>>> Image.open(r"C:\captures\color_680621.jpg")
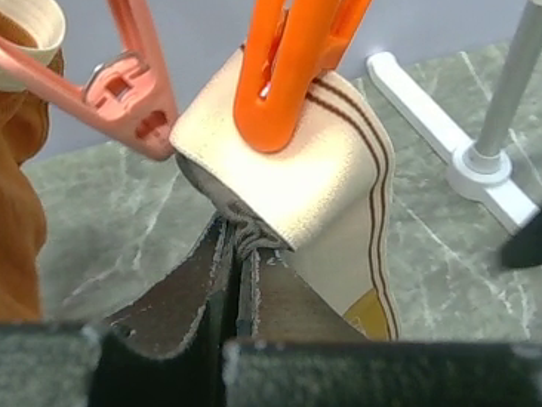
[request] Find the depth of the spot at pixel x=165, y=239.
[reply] 521 millimetres
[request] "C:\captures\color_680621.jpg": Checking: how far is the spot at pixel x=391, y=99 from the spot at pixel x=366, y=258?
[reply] 510 millimetres
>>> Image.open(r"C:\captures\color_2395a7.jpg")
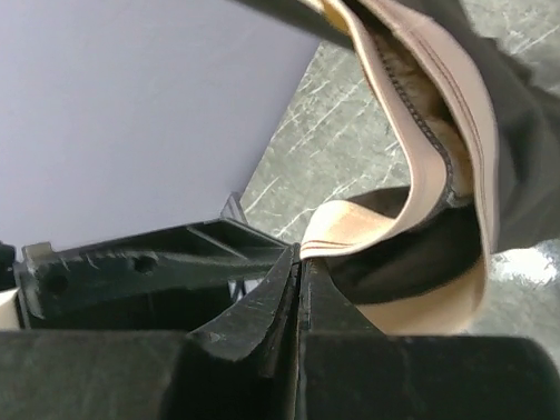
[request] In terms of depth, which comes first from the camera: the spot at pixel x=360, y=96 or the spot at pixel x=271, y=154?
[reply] the spot at pixel x=360, y=96
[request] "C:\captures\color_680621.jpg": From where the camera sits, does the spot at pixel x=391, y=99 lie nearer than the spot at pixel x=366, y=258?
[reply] nope
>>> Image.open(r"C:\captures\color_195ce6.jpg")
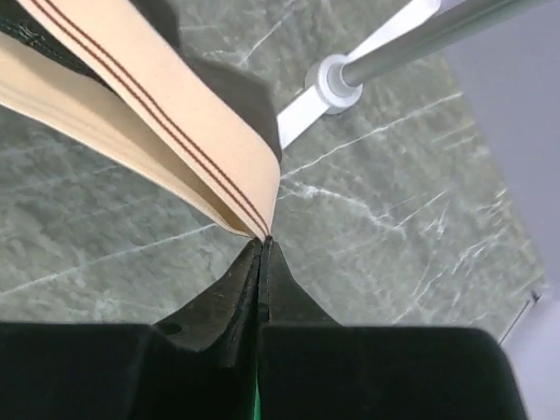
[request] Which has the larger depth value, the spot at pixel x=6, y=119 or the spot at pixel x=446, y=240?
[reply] the spot at pixel x=446, y=240
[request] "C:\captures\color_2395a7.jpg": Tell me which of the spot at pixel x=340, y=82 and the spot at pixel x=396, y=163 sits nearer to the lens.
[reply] the spot at pixel x=396, y=163
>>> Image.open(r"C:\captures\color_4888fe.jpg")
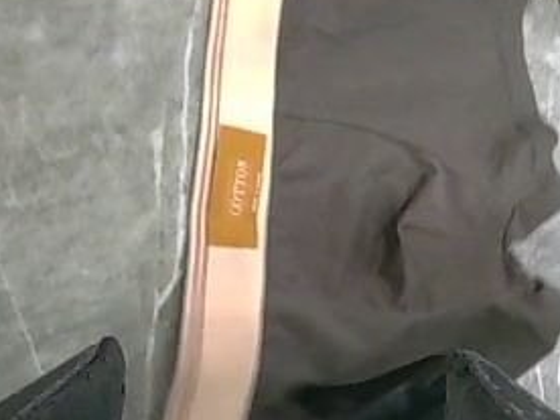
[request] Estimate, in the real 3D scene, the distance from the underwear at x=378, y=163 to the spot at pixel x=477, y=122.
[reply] 81 millimetres
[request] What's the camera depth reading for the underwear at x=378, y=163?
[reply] 426 millimetres
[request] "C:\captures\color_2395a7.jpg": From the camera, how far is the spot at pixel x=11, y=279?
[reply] 246 millimetres
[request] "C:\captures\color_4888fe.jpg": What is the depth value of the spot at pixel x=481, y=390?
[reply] 117 millimetres
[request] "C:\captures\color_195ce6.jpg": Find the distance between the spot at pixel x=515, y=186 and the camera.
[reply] 607 millimetres
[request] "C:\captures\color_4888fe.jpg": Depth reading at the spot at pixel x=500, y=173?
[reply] 477 millimetres
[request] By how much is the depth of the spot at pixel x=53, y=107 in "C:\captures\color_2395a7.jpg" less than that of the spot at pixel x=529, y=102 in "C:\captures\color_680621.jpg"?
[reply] 110 millimetres
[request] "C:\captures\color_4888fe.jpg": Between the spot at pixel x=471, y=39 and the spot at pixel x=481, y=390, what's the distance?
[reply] 384 millimetres
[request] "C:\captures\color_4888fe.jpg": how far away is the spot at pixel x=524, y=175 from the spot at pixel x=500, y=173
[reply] 22 millimetres
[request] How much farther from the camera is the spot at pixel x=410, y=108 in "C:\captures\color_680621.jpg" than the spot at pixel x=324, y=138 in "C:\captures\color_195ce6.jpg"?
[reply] 150 millimetres
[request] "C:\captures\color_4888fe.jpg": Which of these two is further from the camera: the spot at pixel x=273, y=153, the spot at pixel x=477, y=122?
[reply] the spot at pixel x=477, y=122
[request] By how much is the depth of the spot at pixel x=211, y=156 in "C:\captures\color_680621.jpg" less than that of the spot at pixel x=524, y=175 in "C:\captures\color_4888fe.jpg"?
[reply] 369 millimetres
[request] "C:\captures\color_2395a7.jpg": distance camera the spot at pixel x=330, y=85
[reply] 542 millimetres
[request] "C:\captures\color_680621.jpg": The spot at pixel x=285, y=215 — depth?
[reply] 120 millimetres
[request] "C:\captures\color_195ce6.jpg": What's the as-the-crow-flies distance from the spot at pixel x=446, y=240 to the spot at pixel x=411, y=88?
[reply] 203 millimetres
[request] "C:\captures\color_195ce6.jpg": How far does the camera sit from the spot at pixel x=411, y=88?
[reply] 520 millimetres
